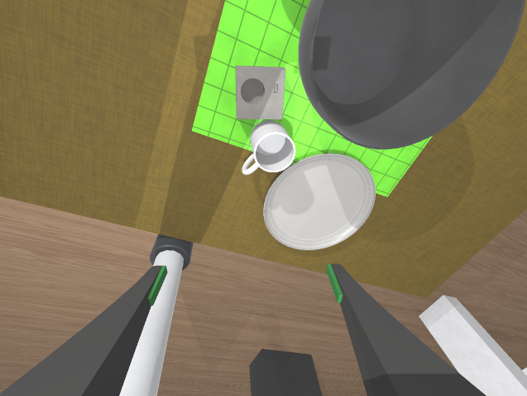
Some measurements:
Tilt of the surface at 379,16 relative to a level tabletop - 0 degrees
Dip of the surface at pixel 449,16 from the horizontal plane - 74 degrees
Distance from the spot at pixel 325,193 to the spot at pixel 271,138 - 0.18 m
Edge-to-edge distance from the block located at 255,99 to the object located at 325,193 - 0.09 m
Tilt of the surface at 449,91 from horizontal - 85 degrees
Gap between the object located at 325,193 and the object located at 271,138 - 0.03 m
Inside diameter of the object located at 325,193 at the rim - 0.25 m
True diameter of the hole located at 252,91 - 0.04 m
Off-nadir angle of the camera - 32 degrees
